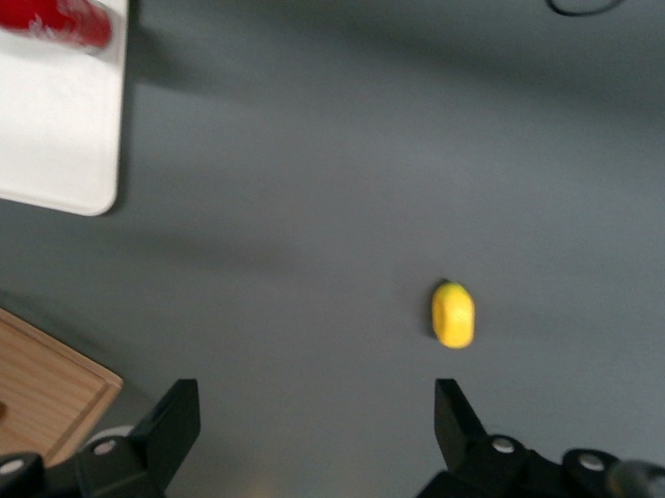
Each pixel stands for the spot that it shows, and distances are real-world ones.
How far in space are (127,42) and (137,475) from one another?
455 millimetres

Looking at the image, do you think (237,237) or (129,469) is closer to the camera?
(129,469)

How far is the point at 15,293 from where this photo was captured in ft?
1.603

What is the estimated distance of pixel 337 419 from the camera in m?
0.576

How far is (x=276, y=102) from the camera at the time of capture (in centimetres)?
43.4

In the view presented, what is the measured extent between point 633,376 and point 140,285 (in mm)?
698

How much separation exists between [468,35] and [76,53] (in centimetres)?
40.9

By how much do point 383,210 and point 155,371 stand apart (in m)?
0.372

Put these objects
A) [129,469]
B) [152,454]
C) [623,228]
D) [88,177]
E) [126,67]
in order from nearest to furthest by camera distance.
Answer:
[129,469] → [152,454] → [126,67] → [88,177] → [623,228]

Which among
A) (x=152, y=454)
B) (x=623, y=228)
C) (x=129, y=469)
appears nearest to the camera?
(x=129, y=469)

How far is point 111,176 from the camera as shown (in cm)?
44.7

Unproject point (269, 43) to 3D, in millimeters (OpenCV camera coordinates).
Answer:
(-71, -216, 415)

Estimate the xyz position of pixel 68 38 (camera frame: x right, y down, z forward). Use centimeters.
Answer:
(-24.1, -18.9, 35.4)

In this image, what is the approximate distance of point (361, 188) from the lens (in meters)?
0.469

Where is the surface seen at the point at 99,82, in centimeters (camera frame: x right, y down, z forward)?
(-25.1, -17.6, 41.7)

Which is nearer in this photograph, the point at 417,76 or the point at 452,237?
the point at 417,76

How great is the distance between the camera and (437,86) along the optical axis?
43.7 centimetres

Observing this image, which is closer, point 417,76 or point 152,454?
point 152,454

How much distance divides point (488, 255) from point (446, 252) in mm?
56

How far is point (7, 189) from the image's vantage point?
447 millimetres

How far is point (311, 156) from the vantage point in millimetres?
454

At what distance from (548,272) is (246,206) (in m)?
0.391

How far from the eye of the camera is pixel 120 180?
45.2 cm
